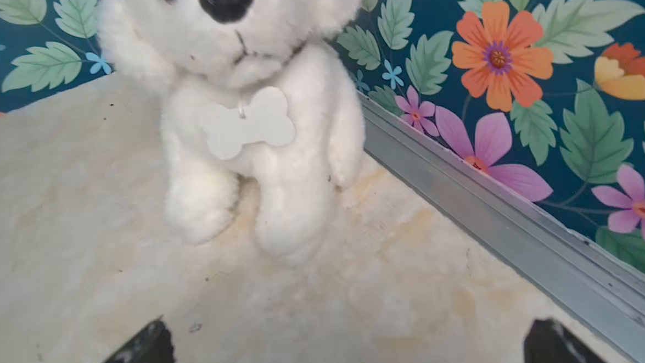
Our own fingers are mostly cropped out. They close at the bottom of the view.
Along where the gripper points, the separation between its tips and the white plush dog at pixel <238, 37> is 11.0 cm.
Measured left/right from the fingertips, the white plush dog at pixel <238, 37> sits 4.8 cm left.
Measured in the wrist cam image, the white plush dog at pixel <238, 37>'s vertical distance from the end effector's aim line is 4.8 cm up.
